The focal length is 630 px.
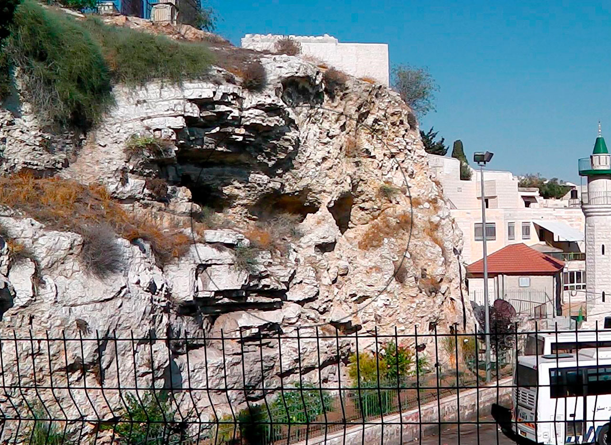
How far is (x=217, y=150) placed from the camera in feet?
44.1

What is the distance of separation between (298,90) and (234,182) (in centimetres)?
274

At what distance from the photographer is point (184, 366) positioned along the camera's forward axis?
34.1 feet

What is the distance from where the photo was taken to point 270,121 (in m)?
13.4

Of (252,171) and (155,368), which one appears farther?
(252,171)

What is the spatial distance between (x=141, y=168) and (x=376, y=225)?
6347 mm

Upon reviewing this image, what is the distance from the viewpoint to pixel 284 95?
47.2ft

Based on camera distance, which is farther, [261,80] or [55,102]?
[261,80]

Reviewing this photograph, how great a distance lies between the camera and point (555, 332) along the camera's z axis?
2.59 m

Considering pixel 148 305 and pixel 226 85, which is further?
pixel 226 85

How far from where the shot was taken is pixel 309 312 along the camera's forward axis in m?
13.3

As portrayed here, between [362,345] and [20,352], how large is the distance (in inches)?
309

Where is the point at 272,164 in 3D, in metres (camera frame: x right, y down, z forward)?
(-0.75, -1.33, 14.26)

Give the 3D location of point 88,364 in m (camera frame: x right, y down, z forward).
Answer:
(-2.96, 1.94, 8.52)

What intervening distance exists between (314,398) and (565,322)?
13.3 m

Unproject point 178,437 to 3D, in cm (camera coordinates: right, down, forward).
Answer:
(-175, 296, 862)

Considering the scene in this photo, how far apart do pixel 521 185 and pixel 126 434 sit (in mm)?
47699

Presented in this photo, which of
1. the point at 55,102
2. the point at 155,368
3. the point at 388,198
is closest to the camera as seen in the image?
the point at 155,368

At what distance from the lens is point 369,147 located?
16.5m

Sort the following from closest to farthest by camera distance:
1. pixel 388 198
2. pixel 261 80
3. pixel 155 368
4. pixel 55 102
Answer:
pixel 155 368 < pixel 55 102 < pixel 261 80 < pixel 388 198

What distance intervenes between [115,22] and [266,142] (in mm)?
4617

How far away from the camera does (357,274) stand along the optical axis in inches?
583

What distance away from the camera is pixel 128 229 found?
34.6 feet
